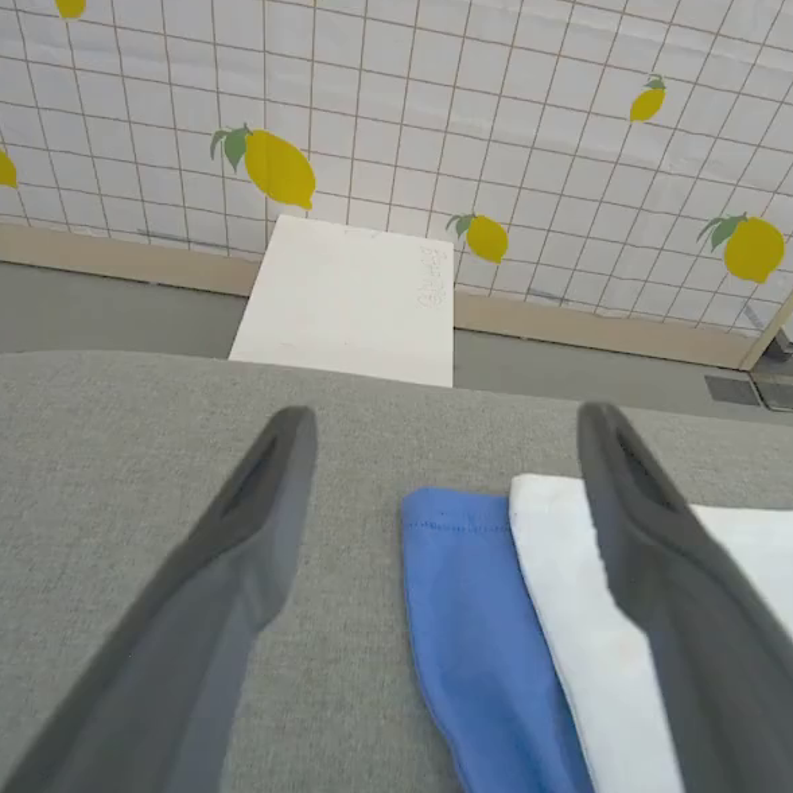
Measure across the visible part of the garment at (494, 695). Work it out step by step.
Physical span ≈ 4.9 cm
Edge pixels: (432, 714), (555, 677)
Span in pixels = √((555 - 432)² + (714 - 677)²) = 128 px
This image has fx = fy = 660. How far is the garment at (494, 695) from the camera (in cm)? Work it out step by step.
Distance from the camera = focal length · physical span / span in pixels = 660 · 4.9 / 128 = 25.3 cm
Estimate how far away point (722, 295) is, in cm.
88.3
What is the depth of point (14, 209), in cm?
82.8
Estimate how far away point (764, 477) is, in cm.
35.0
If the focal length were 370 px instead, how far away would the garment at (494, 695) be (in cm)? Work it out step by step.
Distance from the camera = focal length · physical span / span in pixels = 370 · 4.9 / 128 = 14.2 cm
